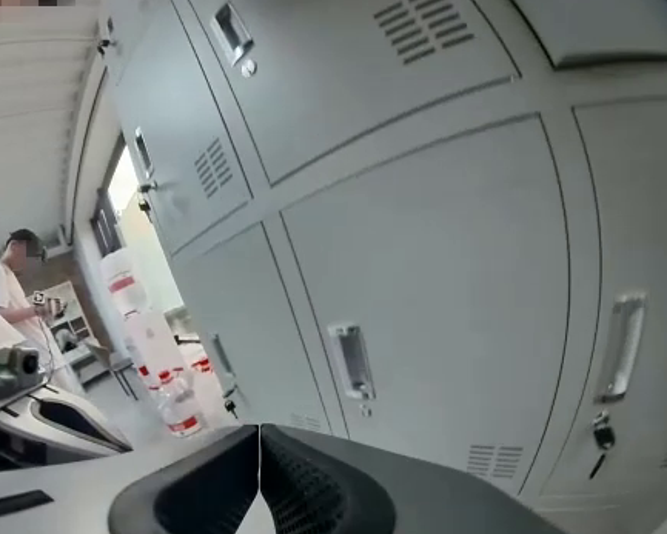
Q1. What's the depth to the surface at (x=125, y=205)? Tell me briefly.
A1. Estimated at 1.90 m.

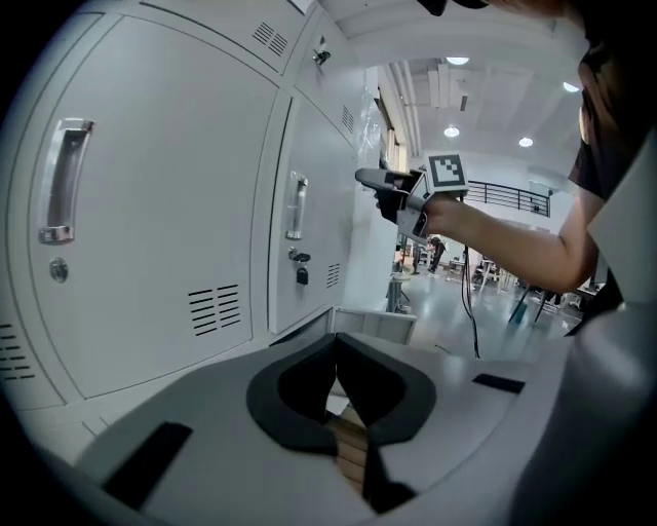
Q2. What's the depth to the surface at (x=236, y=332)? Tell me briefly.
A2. Estimated at 0.20 m.

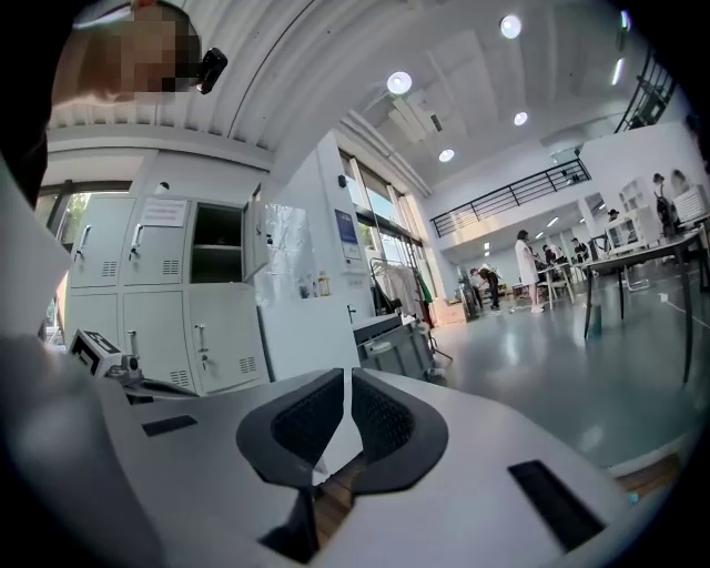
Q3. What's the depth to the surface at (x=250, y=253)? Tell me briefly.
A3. Estimated at 0.69 m.

